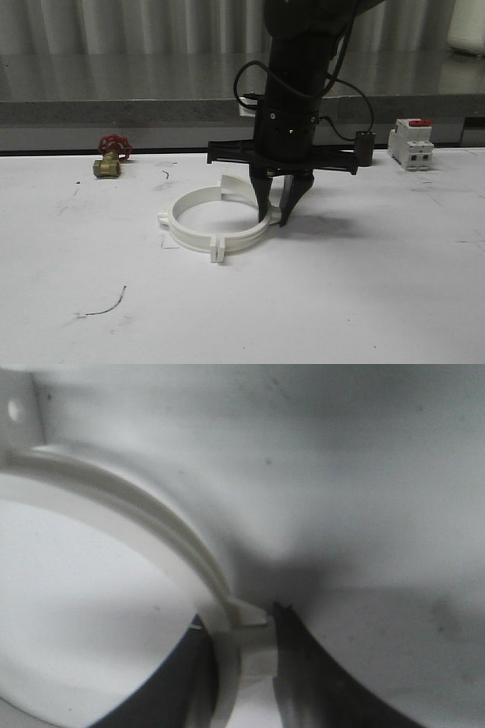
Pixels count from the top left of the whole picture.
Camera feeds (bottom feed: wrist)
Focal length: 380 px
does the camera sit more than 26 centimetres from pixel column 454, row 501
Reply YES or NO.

NO.

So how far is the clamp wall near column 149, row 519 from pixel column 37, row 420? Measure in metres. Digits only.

0.051

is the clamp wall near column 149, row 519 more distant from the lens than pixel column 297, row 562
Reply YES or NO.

NO.

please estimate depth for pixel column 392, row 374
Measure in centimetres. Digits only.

9.9

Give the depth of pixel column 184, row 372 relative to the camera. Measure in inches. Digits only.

4.1

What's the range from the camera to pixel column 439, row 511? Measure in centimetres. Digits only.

10.9

